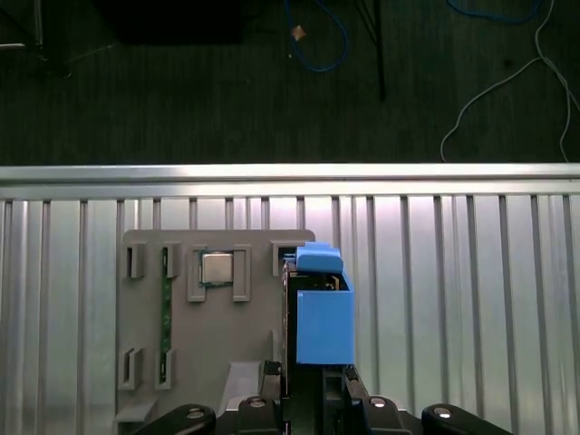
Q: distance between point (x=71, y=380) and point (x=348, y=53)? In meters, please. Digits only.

1.27

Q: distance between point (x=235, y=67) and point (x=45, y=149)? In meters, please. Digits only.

0.70

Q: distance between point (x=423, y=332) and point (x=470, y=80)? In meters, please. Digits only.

1.23

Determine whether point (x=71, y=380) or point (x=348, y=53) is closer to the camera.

point (x=71, y=380)

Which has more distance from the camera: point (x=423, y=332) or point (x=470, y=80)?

point (x=470, y=80)

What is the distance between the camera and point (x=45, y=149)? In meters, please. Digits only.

1.19

